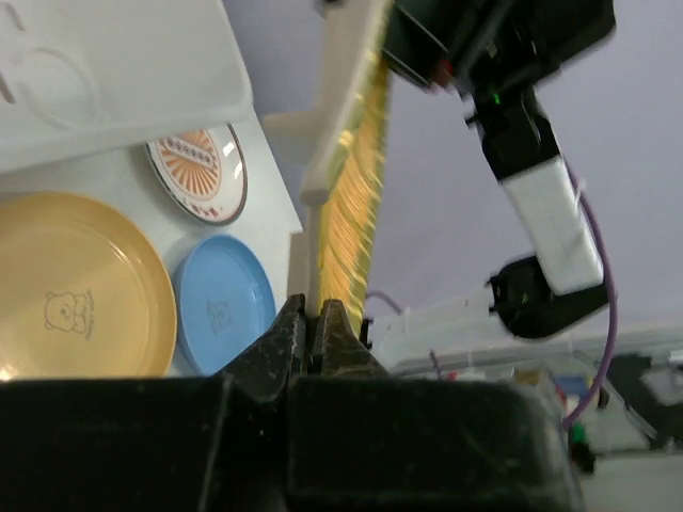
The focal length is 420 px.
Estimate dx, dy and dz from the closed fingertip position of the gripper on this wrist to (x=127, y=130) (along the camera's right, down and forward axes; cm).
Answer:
(-11.8, -9.4, 10.0)

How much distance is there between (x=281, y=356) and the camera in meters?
0.090

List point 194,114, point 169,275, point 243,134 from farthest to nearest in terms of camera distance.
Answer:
1. point 243,134
2. point 169,275
3. point 194,114

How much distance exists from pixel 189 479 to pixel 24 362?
35.3cm

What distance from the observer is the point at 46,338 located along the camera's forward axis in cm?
32.4

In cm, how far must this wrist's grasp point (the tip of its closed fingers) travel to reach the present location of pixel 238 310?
44.1

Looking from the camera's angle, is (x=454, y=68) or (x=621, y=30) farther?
(x=621, y=30)

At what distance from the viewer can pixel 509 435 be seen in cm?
3.2

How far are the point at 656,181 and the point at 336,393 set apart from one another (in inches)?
32.49

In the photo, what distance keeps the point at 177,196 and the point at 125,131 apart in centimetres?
25.3

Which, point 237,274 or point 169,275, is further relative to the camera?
point 237,274

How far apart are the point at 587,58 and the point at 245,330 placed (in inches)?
24.82

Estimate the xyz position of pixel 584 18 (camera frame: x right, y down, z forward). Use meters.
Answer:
(0.176, -0.169, 0.290)

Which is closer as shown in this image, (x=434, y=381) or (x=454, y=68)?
(x=434, y=381)

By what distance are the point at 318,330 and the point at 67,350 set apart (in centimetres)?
31.8

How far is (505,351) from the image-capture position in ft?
2.633

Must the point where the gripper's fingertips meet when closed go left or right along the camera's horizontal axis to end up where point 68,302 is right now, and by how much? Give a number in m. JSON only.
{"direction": "left", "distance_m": 0.217}

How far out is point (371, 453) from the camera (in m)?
0.031

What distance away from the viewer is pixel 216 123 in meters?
0.351

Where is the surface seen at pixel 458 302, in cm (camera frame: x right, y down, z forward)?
(16.9, 5.7, 56.6)

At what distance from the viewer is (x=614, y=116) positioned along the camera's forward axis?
63.5 centimetres

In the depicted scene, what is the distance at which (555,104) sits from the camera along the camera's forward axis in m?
0.645

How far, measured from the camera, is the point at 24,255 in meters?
0.321

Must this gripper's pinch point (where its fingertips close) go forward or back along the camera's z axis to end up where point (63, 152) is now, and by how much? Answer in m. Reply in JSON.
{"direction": "forward", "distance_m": 0.054}

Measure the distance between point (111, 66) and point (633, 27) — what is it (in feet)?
2.193

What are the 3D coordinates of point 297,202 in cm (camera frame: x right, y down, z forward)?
(-7.4, -11.9, 86.1)

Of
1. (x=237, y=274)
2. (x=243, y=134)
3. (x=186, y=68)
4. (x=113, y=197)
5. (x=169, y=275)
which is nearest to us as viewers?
(x=186, y=68)
